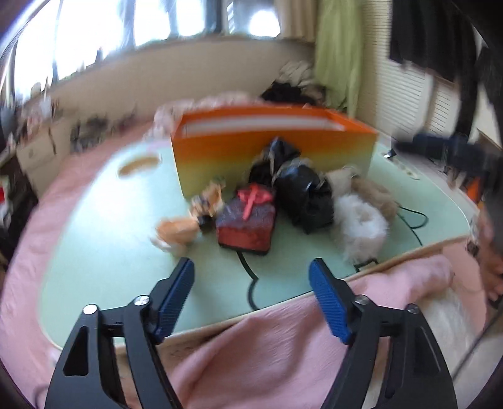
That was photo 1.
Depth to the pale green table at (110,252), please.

approx. 14 cm

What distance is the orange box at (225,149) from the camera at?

approx. 16 cm

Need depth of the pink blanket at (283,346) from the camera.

approx. 9 cm

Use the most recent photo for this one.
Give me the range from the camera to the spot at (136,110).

approx. 109 cm

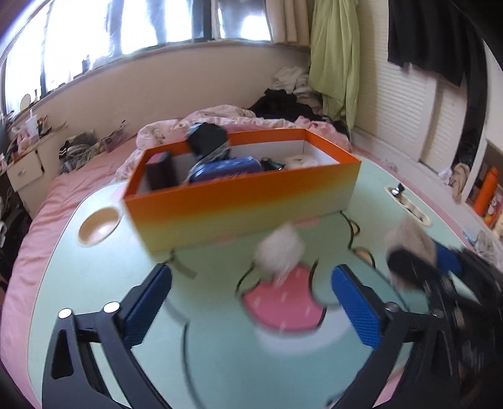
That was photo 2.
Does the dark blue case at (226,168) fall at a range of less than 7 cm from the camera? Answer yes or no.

no

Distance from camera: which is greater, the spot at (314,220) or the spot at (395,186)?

the spot at (395,186)

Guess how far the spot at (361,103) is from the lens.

approx. 86 cm

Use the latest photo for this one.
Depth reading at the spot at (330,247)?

approx. 18 cm

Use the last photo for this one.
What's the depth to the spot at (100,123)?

approx. 92 cm

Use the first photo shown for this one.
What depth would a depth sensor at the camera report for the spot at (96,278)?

approx. 12 cm

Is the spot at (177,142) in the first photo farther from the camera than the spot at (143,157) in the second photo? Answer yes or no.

no

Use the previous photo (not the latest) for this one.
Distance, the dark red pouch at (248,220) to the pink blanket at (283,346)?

approx. 8 cm

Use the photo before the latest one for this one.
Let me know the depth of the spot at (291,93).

approx. 105 cm

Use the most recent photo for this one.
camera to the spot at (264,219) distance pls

approx. 19 cm

